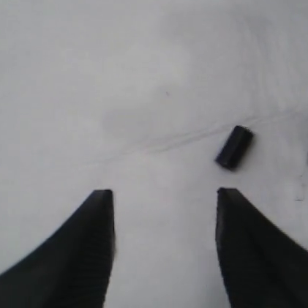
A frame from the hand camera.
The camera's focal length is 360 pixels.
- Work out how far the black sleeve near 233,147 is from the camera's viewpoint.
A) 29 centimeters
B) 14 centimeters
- A
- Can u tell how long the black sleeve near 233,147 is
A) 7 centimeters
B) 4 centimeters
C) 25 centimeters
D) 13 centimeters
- B
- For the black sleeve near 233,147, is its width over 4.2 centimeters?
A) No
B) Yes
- A
